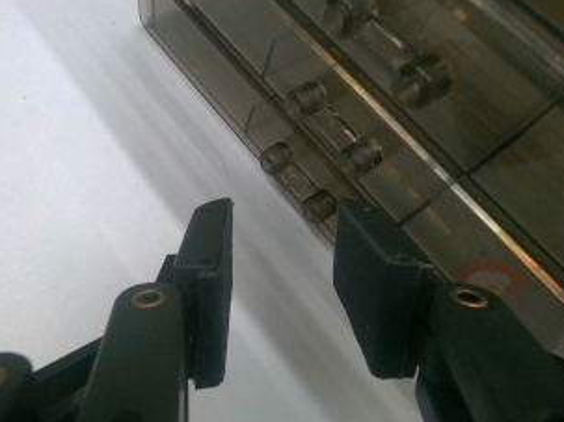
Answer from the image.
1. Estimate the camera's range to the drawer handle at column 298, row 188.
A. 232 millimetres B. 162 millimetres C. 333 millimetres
B.
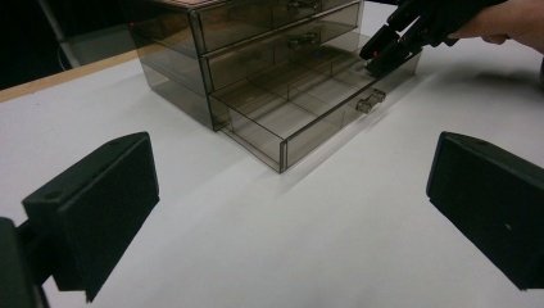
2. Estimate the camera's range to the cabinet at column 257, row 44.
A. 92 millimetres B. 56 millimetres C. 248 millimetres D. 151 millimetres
C.
